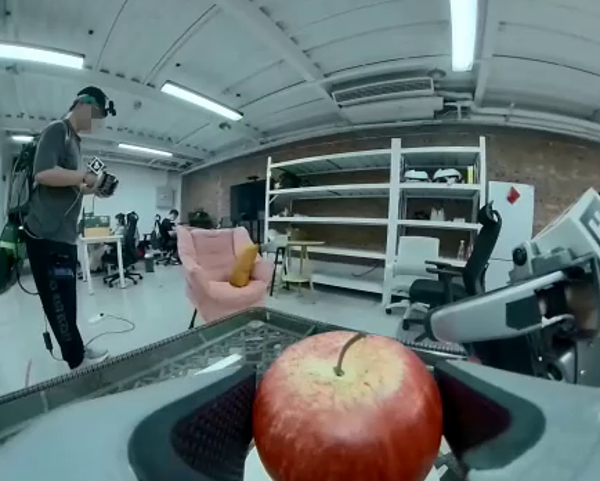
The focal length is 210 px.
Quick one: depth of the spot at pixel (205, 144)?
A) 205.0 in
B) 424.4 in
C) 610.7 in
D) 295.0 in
A
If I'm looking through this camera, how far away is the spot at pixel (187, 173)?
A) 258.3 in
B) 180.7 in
A
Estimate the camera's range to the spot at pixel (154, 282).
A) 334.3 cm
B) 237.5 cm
A
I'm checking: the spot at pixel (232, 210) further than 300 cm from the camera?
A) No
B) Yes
B
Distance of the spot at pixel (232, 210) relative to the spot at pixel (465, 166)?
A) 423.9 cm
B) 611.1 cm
A
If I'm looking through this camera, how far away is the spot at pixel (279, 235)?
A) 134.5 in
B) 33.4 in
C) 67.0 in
A
